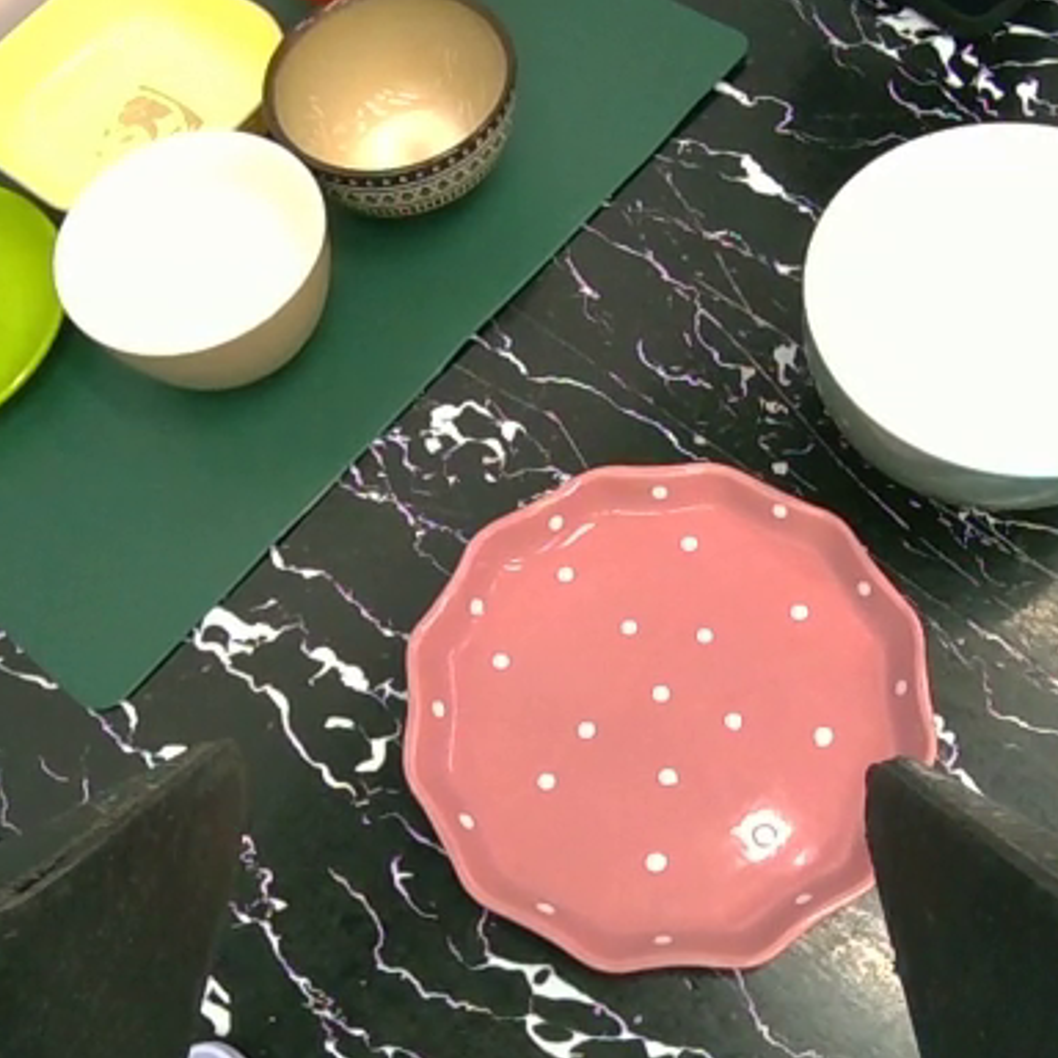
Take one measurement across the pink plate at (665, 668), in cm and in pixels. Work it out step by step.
Real size ~ 19.0 cm
Edge pixels: (553, 940), (773, 490)
Size in the image = sqrt((773 - 553)**2 + (940 - 490)**2) = 501 px
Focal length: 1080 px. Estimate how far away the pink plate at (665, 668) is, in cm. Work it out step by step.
Distance = focal length * real size / size in the image = 1080 * 19.0 / 501 = 41.0 cm
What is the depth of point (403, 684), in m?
0.432
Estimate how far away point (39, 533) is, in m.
0.470
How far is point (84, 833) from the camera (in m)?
0.104
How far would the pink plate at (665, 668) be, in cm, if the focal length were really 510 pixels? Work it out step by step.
Distance = focal length * real size / size in the image = 510 * 19.0 / 501 = 19.3 cm
